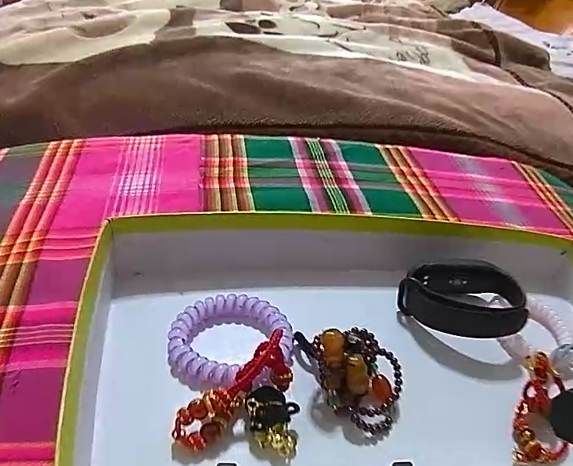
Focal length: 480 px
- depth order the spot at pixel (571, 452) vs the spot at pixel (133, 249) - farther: spot at pixel (133, 249)
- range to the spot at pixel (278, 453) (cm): 16.4
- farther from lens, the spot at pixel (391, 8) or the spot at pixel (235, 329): spot at pixel (391, 8)
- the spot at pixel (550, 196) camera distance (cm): 40.3
